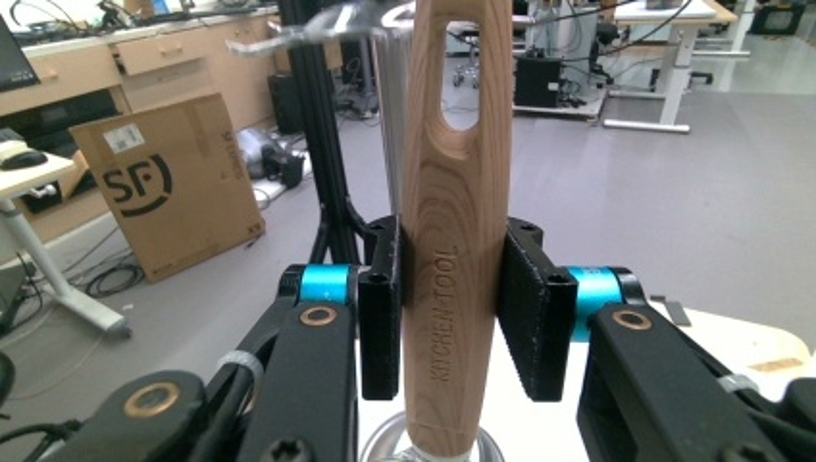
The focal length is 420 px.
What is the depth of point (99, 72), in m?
2.101
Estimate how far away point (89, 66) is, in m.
2.065
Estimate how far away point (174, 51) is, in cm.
235.4
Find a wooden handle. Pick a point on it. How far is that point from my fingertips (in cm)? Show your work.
Where the fingertips would meet: pixel (443, 258), depth: about 11.4 cm
Wooden handle: pixel (457, 160), depth: about 8.9 cm
Ahead = object depth - fingertip depth = 8.9 - 11.4 = -2.5 cm
Right of the fingertips: about 0.1 cm
Down from the fingertips: about -2.2 cm
Distance = sqrt(ahead^2 + right^2 + down^2) = sqrt((-2.5)^2 + 0.1^2 + (-2.2)^2) = 3.3 cm
